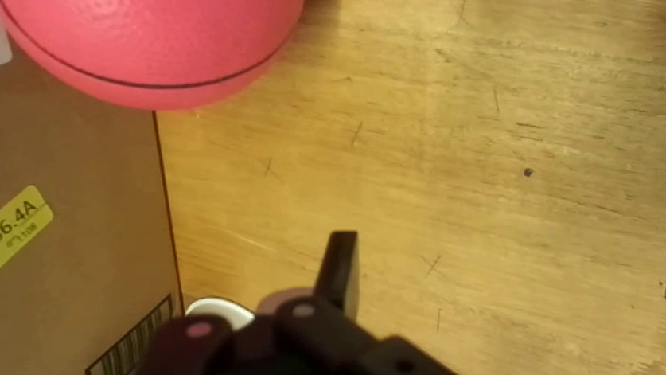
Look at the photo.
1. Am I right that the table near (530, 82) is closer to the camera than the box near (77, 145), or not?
Yes
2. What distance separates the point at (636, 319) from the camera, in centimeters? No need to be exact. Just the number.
28
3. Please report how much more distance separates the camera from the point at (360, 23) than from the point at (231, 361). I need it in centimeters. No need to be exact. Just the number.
17
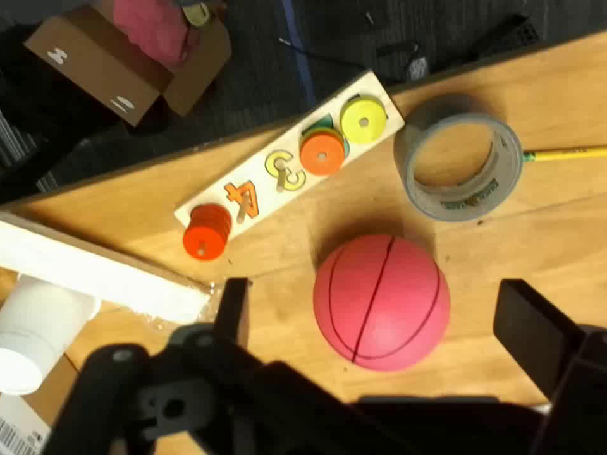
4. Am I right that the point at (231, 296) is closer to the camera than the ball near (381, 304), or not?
Yes
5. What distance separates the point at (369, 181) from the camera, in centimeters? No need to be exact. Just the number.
42
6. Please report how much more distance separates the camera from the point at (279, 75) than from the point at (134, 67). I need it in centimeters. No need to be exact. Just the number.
30
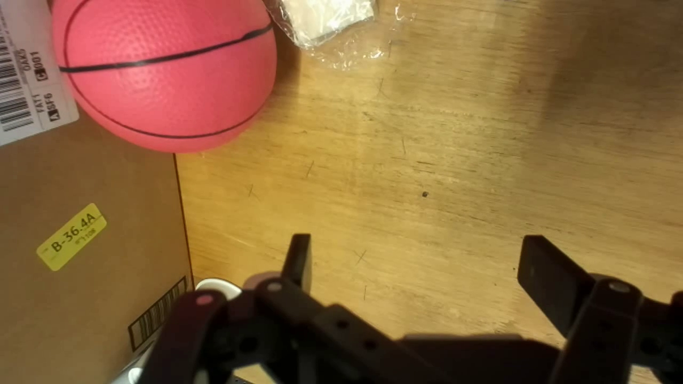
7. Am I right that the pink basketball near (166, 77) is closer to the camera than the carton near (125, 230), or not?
Yes
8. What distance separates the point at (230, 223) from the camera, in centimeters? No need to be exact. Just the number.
37
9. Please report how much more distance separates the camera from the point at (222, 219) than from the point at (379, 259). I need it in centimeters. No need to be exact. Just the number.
5
